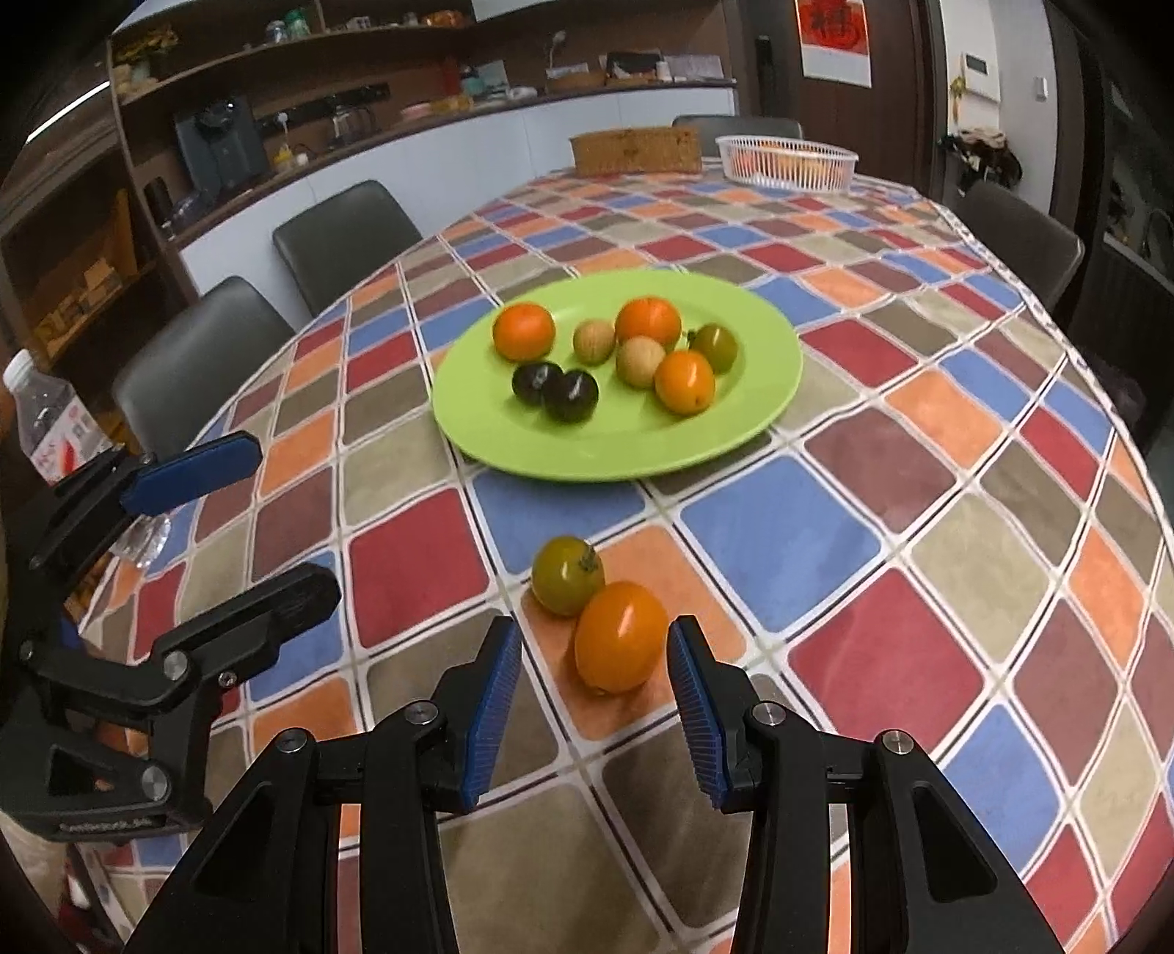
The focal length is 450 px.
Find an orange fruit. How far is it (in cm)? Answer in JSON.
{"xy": [621, 630], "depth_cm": 13.6}
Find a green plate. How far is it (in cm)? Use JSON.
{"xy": [629, 439], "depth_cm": 20.9}
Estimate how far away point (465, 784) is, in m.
0.07
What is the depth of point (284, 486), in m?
0.26
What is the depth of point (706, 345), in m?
0.23
